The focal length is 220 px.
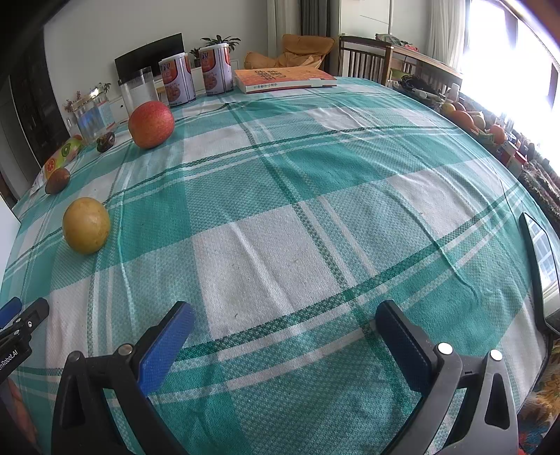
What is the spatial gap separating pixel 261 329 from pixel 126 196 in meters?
0.191

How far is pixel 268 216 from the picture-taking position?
15.3cm

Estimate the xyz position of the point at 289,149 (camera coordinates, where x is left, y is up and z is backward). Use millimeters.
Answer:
(-7, 93, -207)

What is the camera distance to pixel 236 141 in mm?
221

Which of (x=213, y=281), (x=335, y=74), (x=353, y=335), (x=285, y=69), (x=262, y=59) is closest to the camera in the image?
(x=353, y=335)

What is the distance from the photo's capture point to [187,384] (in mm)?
85

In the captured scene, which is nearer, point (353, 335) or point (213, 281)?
point (353, 335)

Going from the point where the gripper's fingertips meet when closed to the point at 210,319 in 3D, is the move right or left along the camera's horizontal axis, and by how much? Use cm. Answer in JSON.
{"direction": "left", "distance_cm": 4.1}

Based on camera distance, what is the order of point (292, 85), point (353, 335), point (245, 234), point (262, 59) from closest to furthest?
point (353, 335) → point (245, 234) → point (292, 85) → point (262, 59)

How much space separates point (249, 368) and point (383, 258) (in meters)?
0.104

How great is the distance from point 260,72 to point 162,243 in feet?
1.523

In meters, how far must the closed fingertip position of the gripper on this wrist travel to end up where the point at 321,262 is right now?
0.032

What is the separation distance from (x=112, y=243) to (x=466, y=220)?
0.318 meters

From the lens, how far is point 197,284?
0.121 m

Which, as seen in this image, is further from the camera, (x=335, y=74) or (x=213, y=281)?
(x=335, y=74)

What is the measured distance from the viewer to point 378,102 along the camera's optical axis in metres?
0.325

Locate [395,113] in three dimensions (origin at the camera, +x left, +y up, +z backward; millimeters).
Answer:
(-198, 224, -293)

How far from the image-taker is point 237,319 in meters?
0.109

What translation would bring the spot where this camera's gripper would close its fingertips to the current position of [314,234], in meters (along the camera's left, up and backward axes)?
(-0.019, 0.041, -0.014)

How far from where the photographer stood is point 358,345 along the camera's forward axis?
9.8 centimetres

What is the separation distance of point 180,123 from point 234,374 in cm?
34.8

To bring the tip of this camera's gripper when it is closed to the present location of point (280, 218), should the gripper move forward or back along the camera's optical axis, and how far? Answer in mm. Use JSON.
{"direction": "forward", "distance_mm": 22}

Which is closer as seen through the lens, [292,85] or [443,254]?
[443,254]

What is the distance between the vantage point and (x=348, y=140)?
0.220m

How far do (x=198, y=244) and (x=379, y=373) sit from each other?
136mm

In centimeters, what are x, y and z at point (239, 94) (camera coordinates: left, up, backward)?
(8.7, 29.2, -35.3)

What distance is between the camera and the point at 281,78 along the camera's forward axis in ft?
1.164
